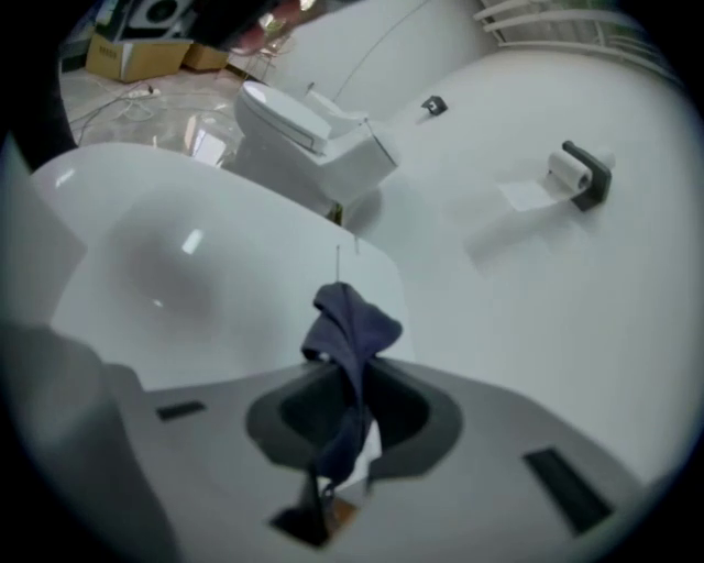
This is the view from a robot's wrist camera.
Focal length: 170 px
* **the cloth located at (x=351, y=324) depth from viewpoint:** 4.4in.
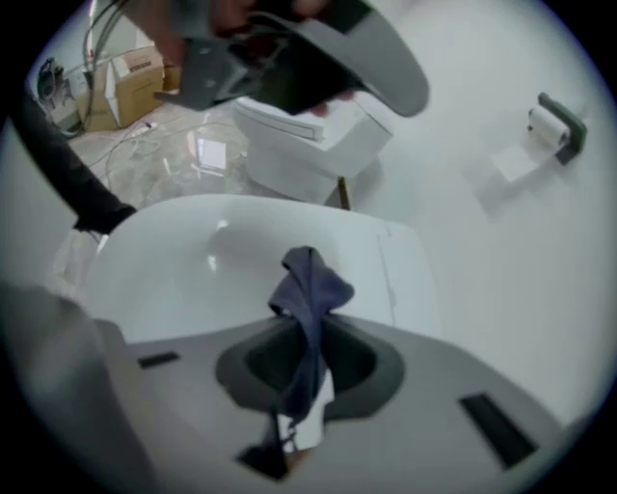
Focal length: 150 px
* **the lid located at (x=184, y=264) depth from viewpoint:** 5.7in.
